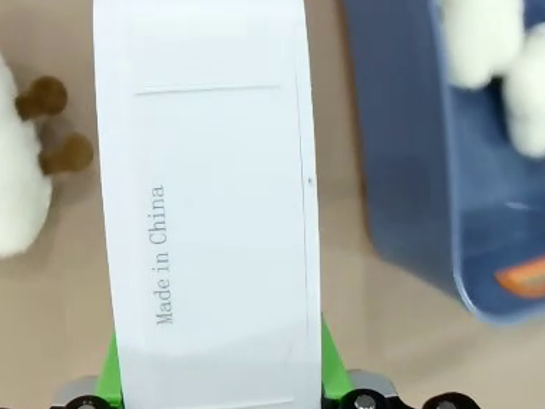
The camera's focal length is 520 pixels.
### How much distance separates the camera from the point at [177, 276]? Answer in centimetres. Tell me briefly.
I'd say 11.2 centimeters.

### How much distance separates the camera from the point at [485, 230]? Answer in centimetres. Tell me briefly.
I'd say 32.6 centimeters.

### How much distance separates the camera from the point at [462, 119]? Answer in centimetres. Tell me briefly.
I'd say 31.4 centimeters.

### How much distance separates the camera from the point at [376, 211]? Answer in centimetres. Tell me briefly.
I'd say 28.6 centimeters.

### How much distance separates the camera from the point at [330, 93]? Answer in centimetres. Tell me briefly.
I'd say 29.0 centimeters.

### How much distance separates the camera from the point at [393, 180]? Answer in centimetres. Tell me briefly.
I'd say 26.0 centimeters.

### what depth is the point at [207, 342] at
Answer in centimetres. Tell me briefly.
11.5 centimeters or so.

### The point at [485, 230] from the point at [393, 180], distance? Answer in centimetres. Tell me briefly.
The distance is about 10.8 centimeters.

